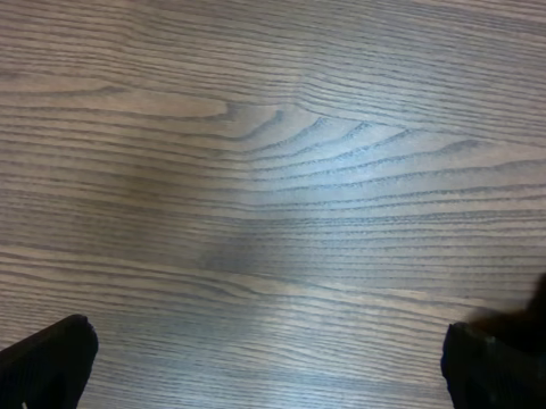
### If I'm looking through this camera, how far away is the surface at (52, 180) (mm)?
around 261 mm

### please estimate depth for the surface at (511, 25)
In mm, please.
around 270 mm

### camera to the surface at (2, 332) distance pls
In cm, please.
around 26.6 cm

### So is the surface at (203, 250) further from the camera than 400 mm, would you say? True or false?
false

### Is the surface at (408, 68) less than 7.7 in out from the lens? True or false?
false

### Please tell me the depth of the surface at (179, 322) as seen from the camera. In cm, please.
around 27.2 cm

